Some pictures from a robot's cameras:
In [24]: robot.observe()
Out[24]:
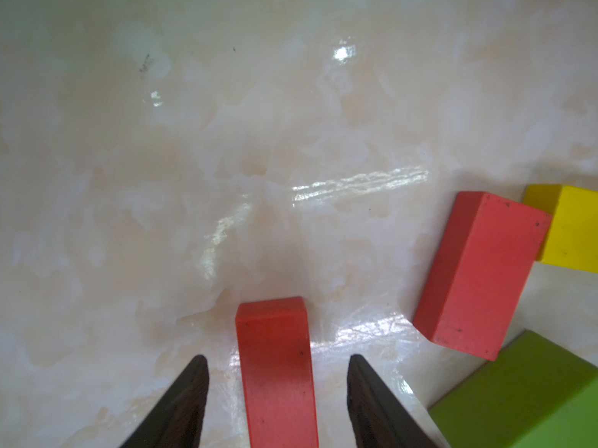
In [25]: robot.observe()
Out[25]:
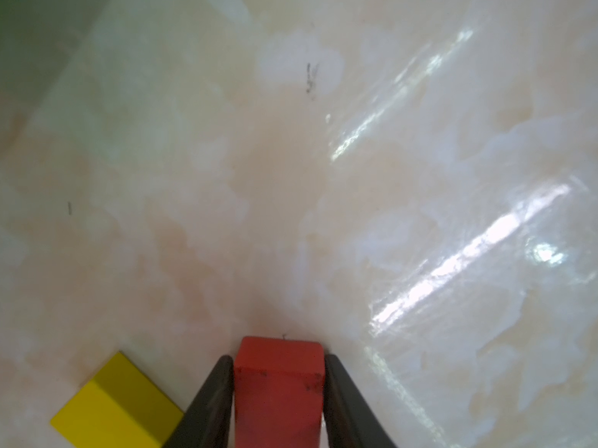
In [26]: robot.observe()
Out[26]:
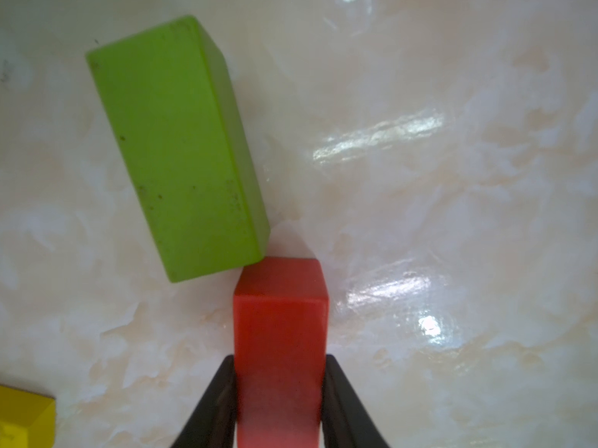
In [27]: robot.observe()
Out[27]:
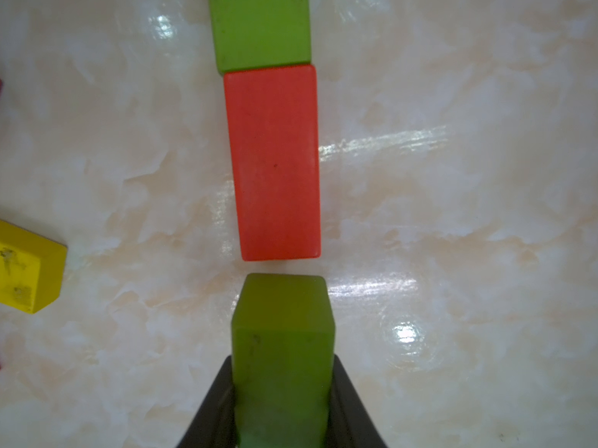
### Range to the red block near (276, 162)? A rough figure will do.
0.09 meters

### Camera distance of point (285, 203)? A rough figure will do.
0.09 meters

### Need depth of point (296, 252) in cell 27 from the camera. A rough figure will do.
0.09 meters

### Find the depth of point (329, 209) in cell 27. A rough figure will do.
0.12 meters

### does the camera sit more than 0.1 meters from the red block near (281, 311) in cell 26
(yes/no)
no

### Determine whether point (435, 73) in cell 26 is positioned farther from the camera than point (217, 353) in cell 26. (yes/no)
no

